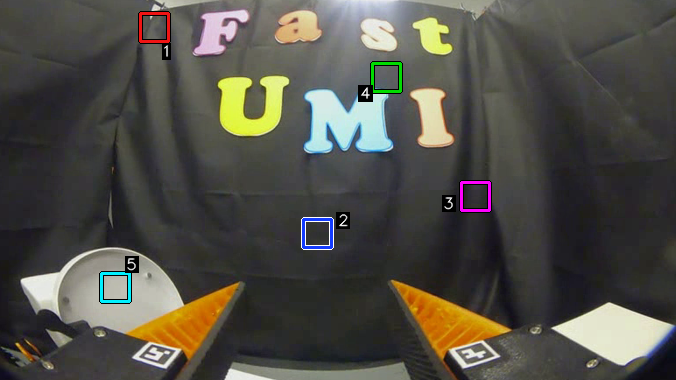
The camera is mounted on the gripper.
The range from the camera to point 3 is one thousand forty millimetres.
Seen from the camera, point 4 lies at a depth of one thousand ninety-six millimetres.
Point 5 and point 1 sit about one thousand three hundred fifty-one millimetres from each other.
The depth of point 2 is one thousand ninety-five millimetres.
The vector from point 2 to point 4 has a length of seven hundred ninety-two millimetres.
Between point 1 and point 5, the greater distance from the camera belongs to point 1.
